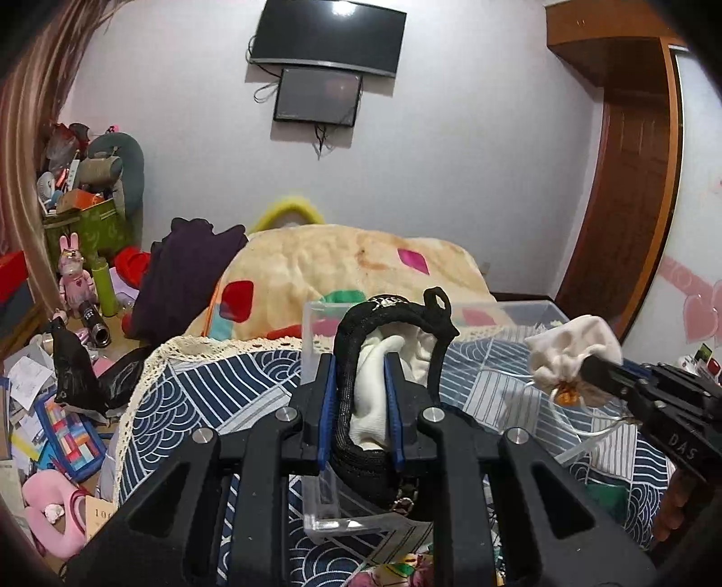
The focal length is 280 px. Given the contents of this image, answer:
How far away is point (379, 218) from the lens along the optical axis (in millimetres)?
1531

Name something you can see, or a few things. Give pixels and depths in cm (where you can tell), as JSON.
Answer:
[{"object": "blue patterned bedspread", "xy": [217, 398], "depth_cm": 20.6}, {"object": "dark purple garment", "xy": [181, 276], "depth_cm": 52.3}, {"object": "clear plastic bin", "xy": [316, 497]}, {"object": "wooden wardrobe", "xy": [632, 181]}]

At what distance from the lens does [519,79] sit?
1.172 m

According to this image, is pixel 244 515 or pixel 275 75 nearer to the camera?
pixel 244 515

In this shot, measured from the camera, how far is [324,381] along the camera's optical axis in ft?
0.314

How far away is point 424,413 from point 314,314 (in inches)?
5.73

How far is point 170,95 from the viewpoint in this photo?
92.4 centimetres

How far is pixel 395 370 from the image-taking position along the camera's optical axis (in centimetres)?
10.4

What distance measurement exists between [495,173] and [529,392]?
166.4 centimetres

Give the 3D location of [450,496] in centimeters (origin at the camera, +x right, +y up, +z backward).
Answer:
(2.0, -4.6, -4.8)

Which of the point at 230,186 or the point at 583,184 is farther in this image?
the point at 583,184

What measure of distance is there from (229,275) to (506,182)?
1.715 metres

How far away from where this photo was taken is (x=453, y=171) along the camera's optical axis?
145.5 centimetres

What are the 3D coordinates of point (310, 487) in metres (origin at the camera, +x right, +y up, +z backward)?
(-0.022, -0.083, -0.096)

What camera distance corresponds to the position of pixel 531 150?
1.438 meters

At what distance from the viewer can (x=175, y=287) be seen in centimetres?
50.7

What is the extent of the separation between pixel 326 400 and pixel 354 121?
1398 millimetres

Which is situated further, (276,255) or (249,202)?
(249,202)
